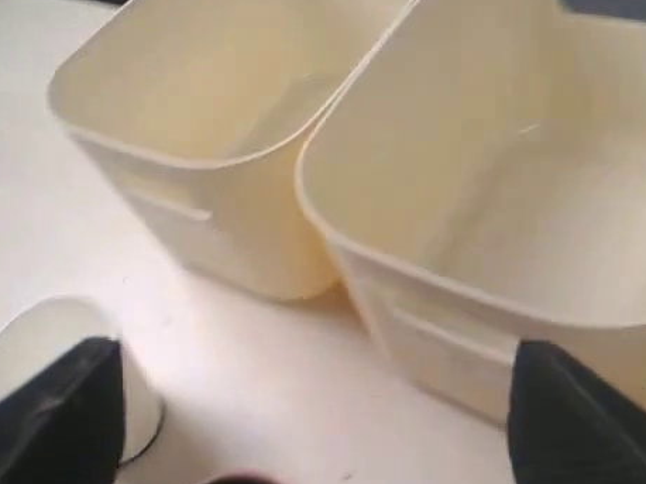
how far ahead of the gripper tips is the white paper cup seen at <48, 329> along its axis
231 mm ahead.

Horizontally speaking, is the white paper cup seen at <48, 329> right of the tool tip? (Y/N)
N

